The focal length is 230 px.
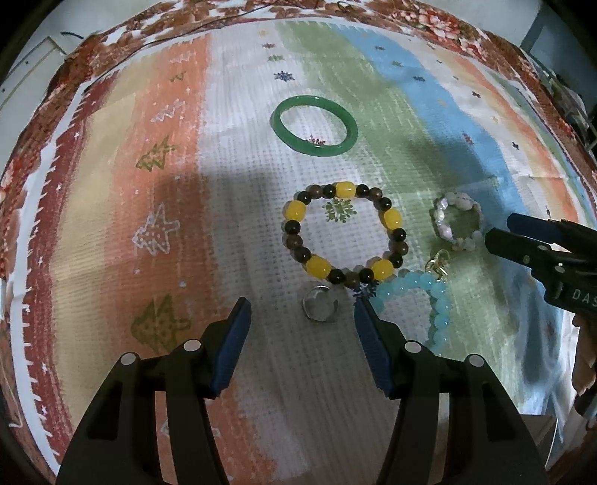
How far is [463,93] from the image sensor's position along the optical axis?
0.243 metres

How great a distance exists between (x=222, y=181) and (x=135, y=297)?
0.333 ft

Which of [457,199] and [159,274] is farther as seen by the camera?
[457,199]

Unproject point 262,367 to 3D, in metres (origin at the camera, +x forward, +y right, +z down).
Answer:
(0.114, -0.022, 0.068)

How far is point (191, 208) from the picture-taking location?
0.143 meters

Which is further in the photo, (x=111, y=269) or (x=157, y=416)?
(x=111, y=269)

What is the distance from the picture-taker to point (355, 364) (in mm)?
119

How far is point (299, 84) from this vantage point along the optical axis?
0.199 m

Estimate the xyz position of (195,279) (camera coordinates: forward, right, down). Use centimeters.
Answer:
(12.8, -6.5, 2.0)

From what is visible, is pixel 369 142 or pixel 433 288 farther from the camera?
pixel 369 142

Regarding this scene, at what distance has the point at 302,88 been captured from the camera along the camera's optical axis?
196 mm

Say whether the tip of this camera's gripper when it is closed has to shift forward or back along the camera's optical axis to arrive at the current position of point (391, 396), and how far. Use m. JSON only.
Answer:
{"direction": "back", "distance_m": 0.070}

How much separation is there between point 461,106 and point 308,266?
1.056 feet

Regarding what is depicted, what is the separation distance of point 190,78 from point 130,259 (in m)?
0.223

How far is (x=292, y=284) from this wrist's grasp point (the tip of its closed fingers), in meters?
0.014

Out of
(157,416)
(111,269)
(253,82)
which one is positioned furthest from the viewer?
(253,82)

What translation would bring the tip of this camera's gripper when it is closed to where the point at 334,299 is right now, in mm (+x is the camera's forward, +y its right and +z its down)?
(1, 19, -3)

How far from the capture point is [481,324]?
130mm

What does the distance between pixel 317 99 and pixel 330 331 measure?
0.201 meters

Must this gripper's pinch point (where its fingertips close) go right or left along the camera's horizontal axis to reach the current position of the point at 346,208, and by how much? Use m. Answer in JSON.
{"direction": "right", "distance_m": 0.030}

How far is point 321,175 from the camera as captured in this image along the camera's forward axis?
16.0 cm

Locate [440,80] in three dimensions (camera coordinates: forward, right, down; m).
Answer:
(0.247, 0.226, -0.271)

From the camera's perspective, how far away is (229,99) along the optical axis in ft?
0.601

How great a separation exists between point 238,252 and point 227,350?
0.068m

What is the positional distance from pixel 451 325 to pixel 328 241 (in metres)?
0.107

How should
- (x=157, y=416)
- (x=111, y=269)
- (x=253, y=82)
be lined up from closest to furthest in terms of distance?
(x=157, y=416), (x=111, y=269), (x=253, y=82)

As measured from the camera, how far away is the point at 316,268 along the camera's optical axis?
134mm
